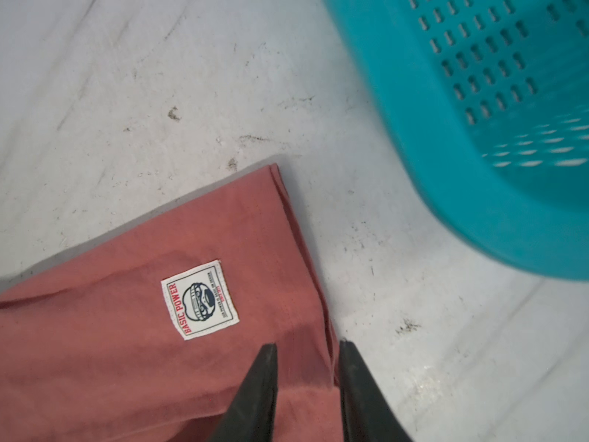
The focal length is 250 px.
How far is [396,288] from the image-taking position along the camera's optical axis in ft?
0.483

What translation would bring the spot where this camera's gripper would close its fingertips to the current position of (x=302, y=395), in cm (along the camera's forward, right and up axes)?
(5.5, 0.2, -4.9)

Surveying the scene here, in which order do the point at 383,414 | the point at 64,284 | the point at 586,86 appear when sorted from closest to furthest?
the point at 383,414
the point at 586,86
the point at 64,284

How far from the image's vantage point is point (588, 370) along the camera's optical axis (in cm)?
12.8

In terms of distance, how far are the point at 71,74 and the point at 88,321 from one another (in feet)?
0.558

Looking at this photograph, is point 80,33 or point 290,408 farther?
point 80,33

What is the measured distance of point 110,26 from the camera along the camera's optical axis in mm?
188

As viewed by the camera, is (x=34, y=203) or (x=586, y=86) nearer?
(x=586, y=86)

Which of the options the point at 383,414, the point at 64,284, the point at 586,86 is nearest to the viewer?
the point at 383,414

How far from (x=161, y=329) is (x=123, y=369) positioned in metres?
0.037

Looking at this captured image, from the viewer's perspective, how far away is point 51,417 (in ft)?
0.599

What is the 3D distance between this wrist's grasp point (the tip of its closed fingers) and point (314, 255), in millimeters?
68

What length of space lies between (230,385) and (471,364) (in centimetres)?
14.4

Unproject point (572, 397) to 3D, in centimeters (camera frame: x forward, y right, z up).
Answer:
(12.9, 15.1, -9.0)

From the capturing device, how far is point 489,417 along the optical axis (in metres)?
0.136

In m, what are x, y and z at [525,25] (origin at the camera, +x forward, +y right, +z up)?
(0.134, 0.133, 0.105)

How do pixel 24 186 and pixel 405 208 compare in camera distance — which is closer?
pixel 405 208

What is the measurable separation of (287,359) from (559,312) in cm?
15.5

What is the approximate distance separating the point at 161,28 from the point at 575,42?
0.261 meters

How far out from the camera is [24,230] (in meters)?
0.196

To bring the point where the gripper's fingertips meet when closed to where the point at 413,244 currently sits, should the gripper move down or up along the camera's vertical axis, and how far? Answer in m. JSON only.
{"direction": "up", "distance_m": 0.035}

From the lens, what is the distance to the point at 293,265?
0.153 metres

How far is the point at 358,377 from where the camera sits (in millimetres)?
74

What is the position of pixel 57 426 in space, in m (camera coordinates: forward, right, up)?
(0.182, -0.164, -0.133)

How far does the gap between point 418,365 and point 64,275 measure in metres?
0.237

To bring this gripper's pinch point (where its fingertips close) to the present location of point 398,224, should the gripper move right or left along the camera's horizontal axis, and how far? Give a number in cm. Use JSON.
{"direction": "right", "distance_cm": 6.0}

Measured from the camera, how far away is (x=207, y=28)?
17.4 cm
